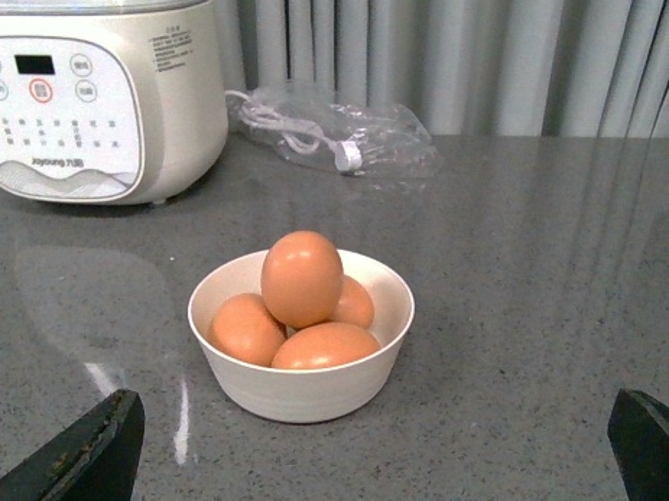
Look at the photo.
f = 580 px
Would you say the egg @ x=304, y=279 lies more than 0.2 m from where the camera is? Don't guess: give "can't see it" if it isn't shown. Yes
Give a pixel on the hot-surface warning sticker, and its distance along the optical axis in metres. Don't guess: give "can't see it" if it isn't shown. can't see it
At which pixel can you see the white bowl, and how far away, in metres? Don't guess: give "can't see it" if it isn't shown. x=288, y=393, 0.27 m
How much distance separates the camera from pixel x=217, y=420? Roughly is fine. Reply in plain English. Pixel x=217, y=420 appears at a camera distance of 0.29 m.
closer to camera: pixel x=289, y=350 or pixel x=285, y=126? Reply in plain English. Between pixel x=289, y=350 and pixel x=285, y=126, the one that comes first in depth is pixel x=289, y=350.
